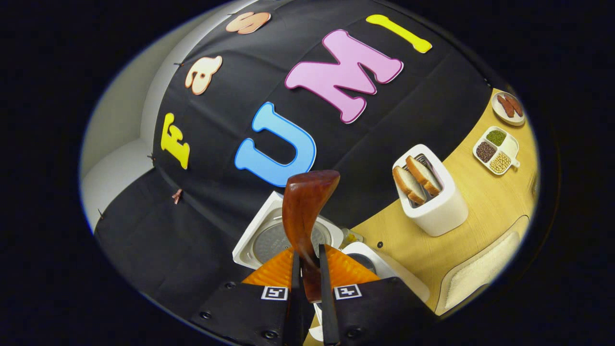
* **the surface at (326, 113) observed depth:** 19.8 inches.
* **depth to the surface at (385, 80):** 15.0 inches.
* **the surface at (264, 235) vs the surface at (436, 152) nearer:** The surface at (264, 235).
